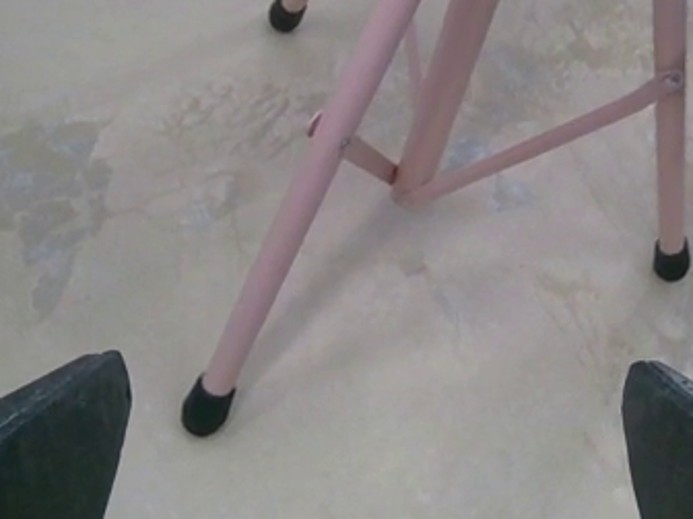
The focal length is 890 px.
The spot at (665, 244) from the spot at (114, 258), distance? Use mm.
279 millimeters

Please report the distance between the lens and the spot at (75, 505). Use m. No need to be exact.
0.13 meters

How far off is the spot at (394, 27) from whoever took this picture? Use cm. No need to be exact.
29 centimeters

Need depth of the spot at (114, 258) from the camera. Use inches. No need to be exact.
17 inches

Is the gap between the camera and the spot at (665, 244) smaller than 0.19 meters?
no

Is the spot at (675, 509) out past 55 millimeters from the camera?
yes

